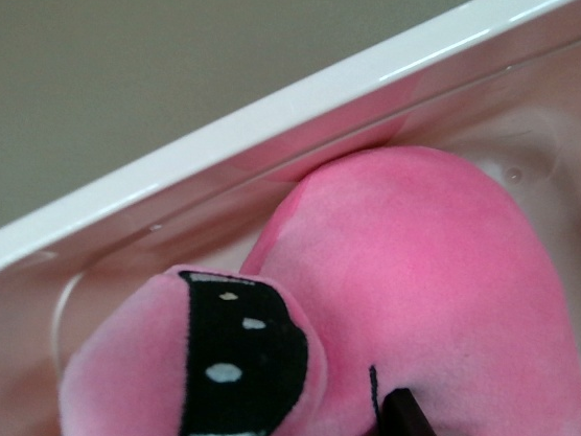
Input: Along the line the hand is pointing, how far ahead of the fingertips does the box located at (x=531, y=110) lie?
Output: The box located at (x=531, y=110) is 8.5 centimeters ahead.
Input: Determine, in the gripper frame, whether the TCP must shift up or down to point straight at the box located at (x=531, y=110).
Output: For pointing at the box located at (x=531, y=110), the required vertical shift in the gripper's own frame is up.
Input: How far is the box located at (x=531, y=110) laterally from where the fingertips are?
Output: 15.2 centimeters to the right to line up with the box located at (x=531, y=110).
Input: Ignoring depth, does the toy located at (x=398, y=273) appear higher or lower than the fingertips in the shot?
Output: The toy located at (x=398, y=273) is higher in the shot.
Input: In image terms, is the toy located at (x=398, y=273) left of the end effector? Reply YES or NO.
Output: NO
